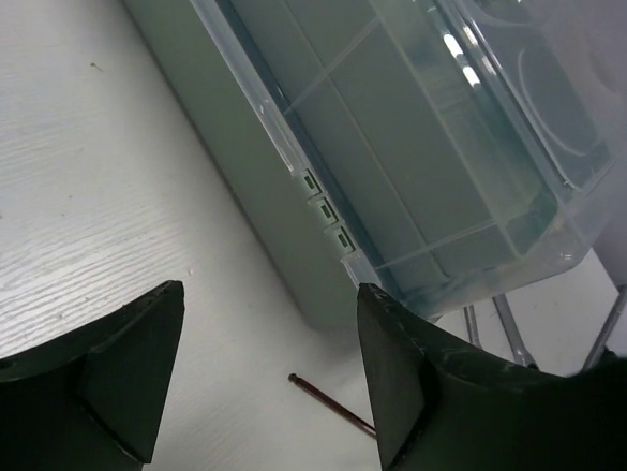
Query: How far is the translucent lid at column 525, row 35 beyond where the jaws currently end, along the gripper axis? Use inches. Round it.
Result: about 6 in
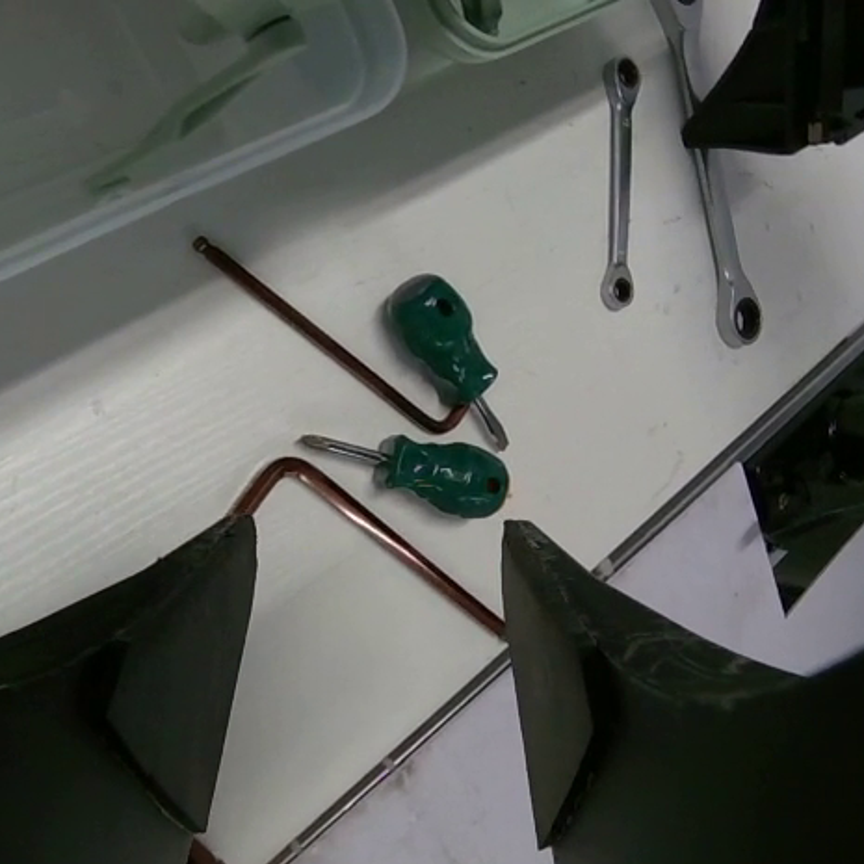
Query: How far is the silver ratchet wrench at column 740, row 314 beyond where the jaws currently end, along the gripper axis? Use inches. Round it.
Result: about 11 in
